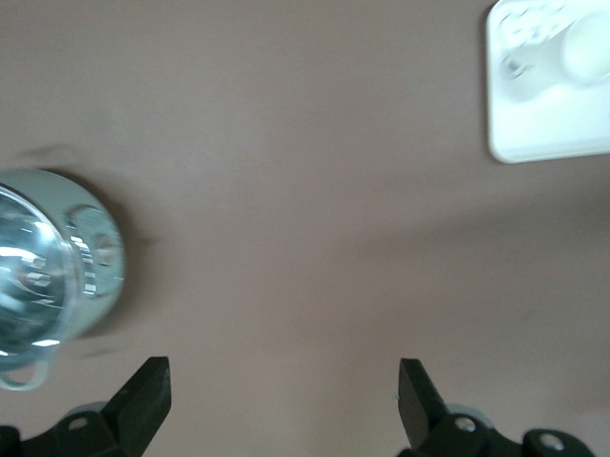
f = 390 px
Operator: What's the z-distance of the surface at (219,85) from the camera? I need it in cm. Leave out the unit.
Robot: 54.6
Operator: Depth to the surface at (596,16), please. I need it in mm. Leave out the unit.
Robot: 525
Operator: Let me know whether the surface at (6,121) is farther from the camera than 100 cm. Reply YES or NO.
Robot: NO.
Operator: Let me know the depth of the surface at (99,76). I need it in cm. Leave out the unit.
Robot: 54.4
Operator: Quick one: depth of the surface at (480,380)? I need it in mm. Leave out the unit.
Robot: 620
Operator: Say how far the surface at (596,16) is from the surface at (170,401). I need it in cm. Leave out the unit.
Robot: 68.3
